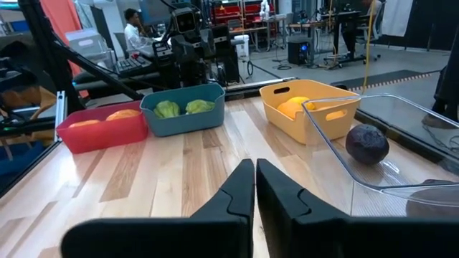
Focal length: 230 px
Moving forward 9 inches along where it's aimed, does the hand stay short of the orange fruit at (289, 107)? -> yes
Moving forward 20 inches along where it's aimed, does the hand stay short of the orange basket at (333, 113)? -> no
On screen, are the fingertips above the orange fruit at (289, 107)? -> no
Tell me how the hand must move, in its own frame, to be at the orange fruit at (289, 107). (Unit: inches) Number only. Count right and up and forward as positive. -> (+4.4, -2.9, +15.7)
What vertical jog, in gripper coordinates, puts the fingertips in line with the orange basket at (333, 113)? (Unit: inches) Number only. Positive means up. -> -2.5
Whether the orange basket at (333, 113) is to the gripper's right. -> yes
